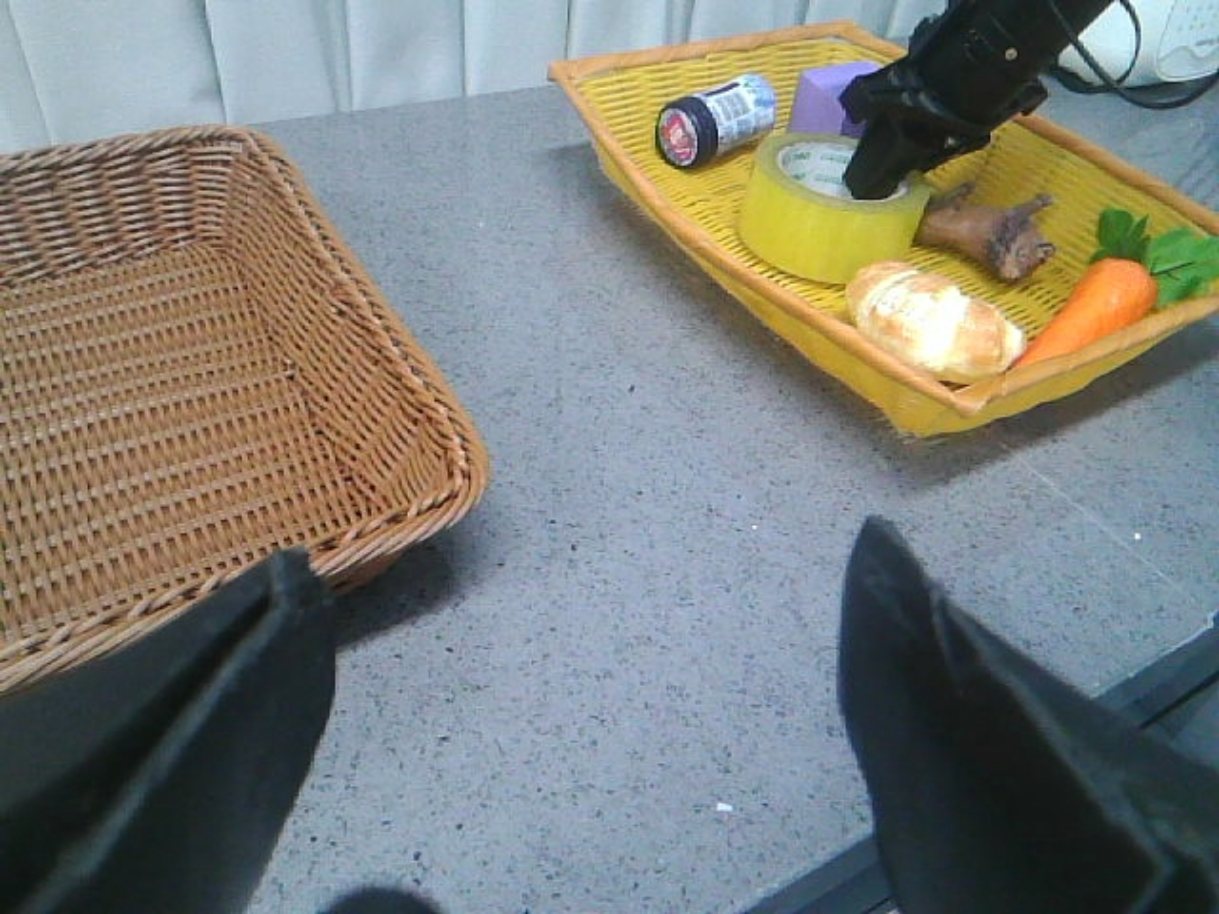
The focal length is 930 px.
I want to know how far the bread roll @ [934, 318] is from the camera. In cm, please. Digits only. 47.1
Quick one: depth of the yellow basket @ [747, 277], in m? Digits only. 0.478
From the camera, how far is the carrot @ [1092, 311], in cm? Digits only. 50.7
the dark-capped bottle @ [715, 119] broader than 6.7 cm No
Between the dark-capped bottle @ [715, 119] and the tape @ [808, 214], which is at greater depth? dark-capped bottle
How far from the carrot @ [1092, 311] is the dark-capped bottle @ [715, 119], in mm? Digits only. 278
